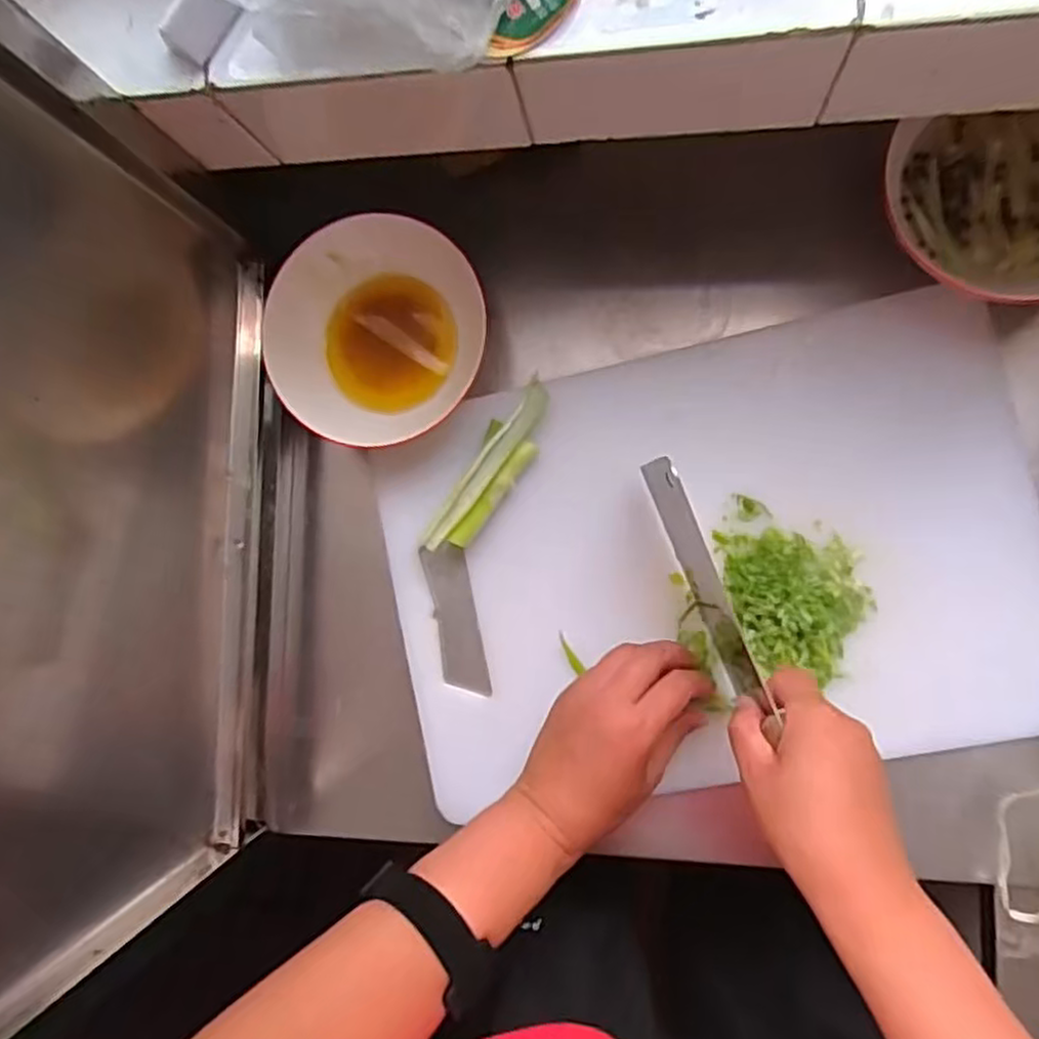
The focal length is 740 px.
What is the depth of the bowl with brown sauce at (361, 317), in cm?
52.2
